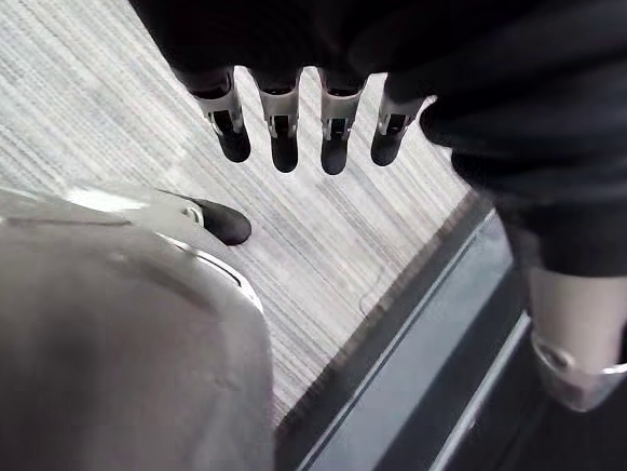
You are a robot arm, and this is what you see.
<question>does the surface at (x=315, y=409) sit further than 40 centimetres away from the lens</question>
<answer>yes</answer>
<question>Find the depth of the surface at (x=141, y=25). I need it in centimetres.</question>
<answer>Roughly 54.2 centimetres from the viewpoint.</answer>
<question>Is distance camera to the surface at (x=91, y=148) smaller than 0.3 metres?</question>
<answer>no</answer>
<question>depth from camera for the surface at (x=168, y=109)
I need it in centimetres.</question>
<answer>Looks like 55.2 centimetres.</answer>
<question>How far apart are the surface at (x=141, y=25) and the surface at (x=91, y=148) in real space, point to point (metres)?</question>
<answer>The distance is about 0.214 metres.</answer>
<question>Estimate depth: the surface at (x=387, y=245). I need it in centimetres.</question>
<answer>Looks like 68.4 centimetres.</answer>
